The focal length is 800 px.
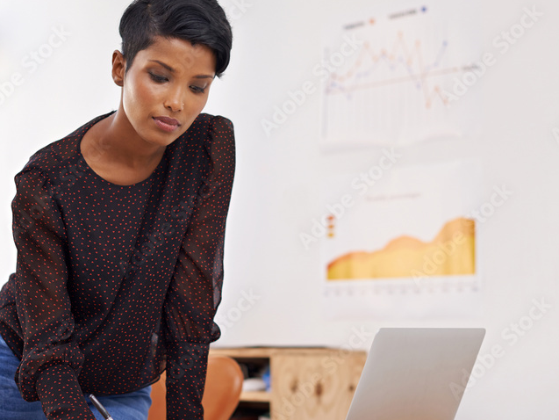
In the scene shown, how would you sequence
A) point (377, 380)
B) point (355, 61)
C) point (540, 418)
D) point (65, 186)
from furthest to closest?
point (355, 61), point (540, 418), point (65, 186), point (377, 380)

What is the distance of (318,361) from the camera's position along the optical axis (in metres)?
2.74

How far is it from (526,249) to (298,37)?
1.28m

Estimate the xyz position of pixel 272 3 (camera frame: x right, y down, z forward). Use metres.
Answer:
(-0.03, -0.85, 3.33)

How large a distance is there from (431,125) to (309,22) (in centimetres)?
74

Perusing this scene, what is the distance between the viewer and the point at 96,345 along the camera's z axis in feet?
4.07

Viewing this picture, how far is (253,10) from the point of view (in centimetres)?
340

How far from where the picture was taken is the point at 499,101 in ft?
8.48

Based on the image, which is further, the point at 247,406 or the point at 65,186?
the point at 247,406

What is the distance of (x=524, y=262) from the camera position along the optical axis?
97.8 inches

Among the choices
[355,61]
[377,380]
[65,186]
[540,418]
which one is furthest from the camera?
[355,61]

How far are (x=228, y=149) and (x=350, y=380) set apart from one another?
1572mm

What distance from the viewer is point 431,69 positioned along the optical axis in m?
2.77

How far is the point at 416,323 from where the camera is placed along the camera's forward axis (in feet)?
8.89

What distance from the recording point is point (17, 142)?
4.30 meters

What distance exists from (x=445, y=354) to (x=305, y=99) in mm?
2167

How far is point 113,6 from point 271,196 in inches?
56.0

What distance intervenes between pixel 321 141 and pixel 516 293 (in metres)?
0.97

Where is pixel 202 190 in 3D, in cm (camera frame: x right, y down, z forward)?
(-12, -3, 129)

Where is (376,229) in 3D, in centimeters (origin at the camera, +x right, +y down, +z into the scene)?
(34, 7, 286)

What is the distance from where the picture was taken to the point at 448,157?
2.70m

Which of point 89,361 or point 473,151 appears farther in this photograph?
point 473,151

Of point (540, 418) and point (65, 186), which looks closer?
point (65, 186)
